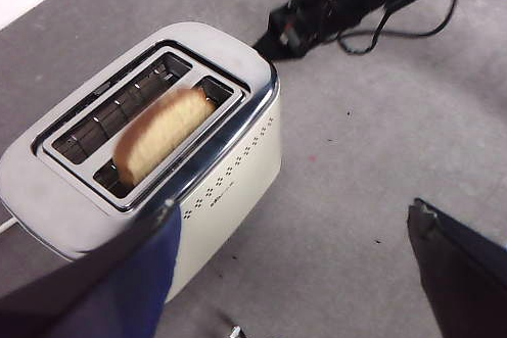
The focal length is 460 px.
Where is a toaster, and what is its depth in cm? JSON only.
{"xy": [57, 183], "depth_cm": 38.0}
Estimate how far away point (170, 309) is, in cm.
49.3
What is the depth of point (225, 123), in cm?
41.7
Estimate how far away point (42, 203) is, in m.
0.371
